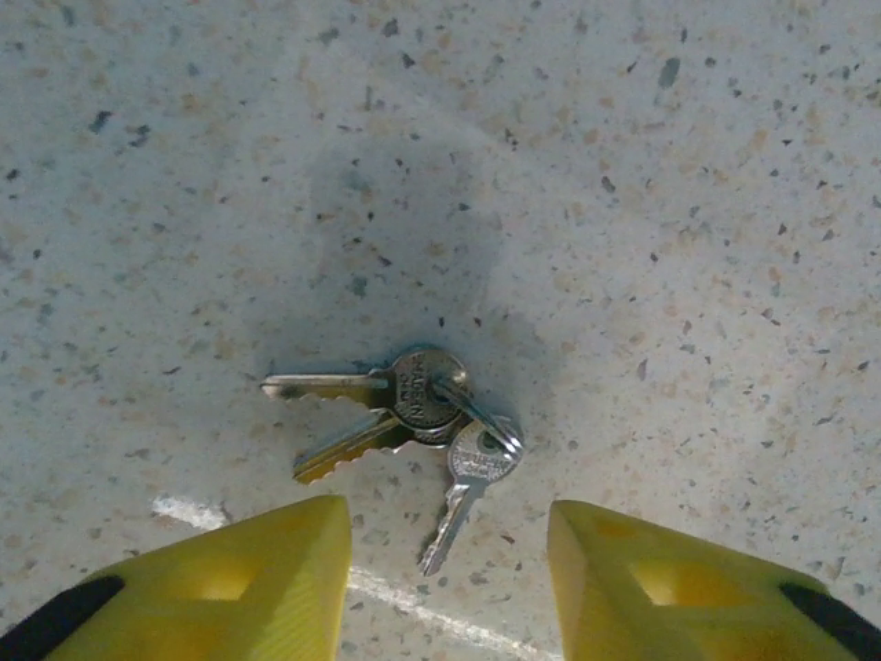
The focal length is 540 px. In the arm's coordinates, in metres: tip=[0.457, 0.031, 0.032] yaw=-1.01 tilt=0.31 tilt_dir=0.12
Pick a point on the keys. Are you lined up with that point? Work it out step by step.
Keys: pixel (406, 405)
Where the gripper would land: (436, 477)
Offset right in the picture ~ -0.007 m
Offset up in the picture ~ 0.016 m
Picture right, in the arm's axes = (cos(yaw), sin(yaw)) = (cos(-1.01), sin(-1.01)) = (0.532, -0.847)
Picture up, in the arm's axes = (-sin(yaw), cos(yaw)) = (0.847, 0.532)
Move = offset right * picture right + offset up * picture up = -0.007 * (0.532, -0.847) + 0.016 * (0.847, 0.532) = (0.010, 0.014) m
Goal = tip + move = (0.457, 0.031) + (0.010, 0.014) = (0.467, 0.045) m
Length of the move = sqrt(0.010**2 + 0.014**2) = 0.017 m
Lined up (within 0.02 m)? 0.017 < 0.02, so yes
